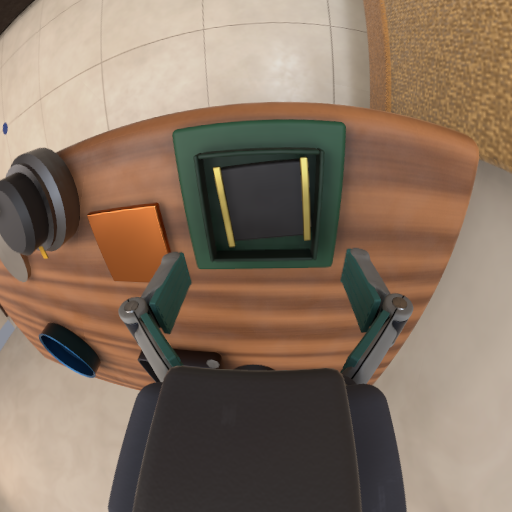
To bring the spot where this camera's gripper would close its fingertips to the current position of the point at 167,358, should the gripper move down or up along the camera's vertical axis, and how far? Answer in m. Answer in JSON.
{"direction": "down", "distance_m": 0.031}

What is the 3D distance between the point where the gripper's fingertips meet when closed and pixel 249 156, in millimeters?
73

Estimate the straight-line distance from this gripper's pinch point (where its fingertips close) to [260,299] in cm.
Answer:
10.7

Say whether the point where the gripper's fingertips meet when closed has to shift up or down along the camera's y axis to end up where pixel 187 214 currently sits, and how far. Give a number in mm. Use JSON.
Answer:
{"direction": "up", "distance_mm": 38}

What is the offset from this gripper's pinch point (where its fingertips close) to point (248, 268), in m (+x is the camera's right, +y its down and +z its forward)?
(-0.012, 0.005, 0.058)

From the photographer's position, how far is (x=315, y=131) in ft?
0.424

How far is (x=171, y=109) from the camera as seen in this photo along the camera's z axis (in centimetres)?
75.7

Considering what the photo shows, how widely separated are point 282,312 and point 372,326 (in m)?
0.172

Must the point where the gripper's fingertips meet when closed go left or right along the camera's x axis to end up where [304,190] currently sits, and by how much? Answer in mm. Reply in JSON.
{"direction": "right", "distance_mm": 26}

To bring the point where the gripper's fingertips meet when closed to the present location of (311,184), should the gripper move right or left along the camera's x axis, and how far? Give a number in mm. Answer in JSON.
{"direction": "right", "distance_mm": 33}

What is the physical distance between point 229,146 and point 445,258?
0.252 metres

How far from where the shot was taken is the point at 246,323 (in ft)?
0.851

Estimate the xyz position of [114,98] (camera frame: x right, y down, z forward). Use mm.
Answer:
(-636, -707, 704)

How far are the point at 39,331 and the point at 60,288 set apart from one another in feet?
0.995

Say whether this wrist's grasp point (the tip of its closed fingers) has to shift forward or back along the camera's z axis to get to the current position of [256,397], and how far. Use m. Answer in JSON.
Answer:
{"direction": "back", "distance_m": 0.106}

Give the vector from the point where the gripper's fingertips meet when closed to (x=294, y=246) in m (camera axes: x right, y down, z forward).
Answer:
(0.025, -0.014, 0.043)

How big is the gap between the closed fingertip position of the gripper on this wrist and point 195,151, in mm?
90

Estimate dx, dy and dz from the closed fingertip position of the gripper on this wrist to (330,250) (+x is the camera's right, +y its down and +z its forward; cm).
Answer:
(5.6, -1.0, 4.3)

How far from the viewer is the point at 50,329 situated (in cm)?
29.7

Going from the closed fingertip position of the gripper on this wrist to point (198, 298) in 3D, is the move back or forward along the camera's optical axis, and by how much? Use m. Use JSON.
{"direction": "forward", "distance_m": 0.104}
